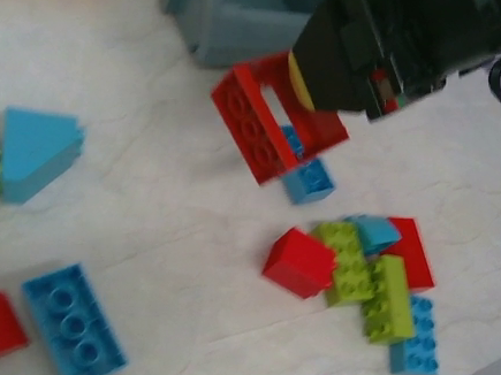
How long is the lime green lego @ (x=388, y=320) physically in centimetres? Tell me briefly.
Roughly 6.5 centimetres.
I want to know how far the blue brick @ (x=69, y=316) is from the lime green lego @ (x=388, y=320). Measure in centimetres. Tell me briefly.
Estimated: 21.4 centimetres.
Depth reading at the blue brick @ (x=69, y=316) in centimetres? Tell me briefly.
23.7 centimetres or so.
